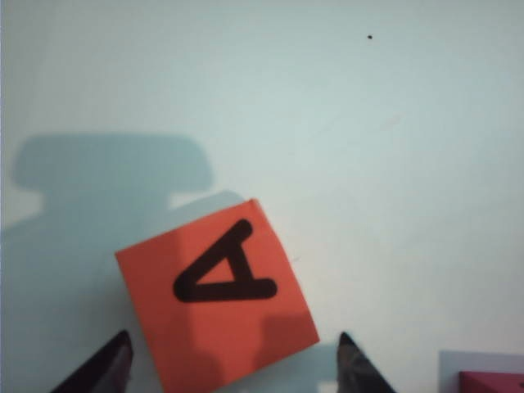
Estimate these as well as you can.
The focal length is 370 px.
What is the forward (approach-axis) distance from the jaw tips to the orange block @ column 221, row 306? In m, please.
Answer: 0.018 meters
